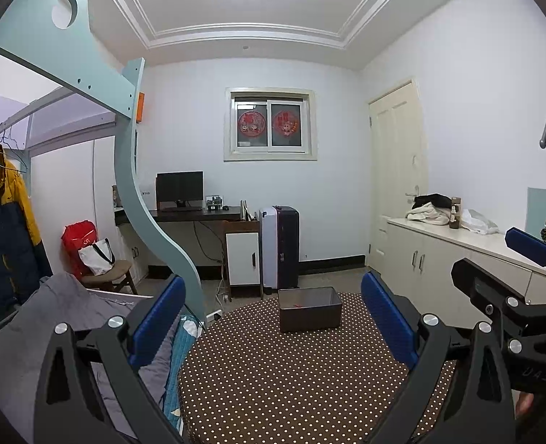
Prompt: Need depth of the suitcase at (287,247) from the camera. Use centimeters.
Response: 195cm

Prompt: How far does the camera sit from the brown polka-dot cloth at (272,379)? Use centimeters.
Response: 32cm

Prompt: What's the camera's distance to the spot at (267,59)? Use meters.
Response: 2.13m

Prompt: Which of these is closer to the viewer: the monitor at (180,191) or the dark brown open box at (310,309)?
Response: the dark brown open box

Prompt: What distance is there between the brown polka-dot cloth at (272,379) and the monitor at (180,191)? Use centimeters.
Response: 212cm

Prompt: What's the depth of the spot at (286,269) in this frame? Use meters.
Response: 1.99m

